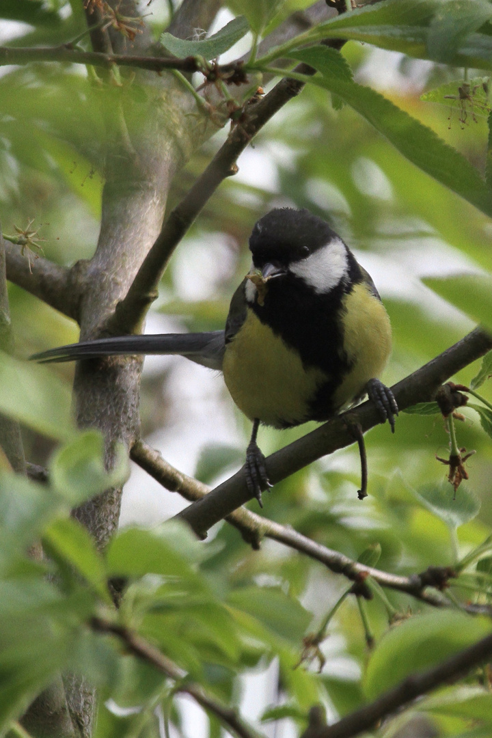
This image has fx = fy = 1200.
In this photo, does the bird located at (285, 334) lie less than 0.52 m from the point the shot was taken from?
Yes

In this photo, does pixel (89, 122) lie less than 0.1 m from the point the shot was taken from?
No

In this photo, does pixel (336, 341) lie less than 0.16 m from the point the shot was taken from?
No

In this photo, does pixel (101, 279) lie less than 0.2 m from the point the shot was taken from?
No

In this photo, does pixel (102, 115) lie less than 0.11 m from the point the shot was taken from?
No

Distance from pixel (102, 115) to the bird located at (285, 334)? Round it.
6 in

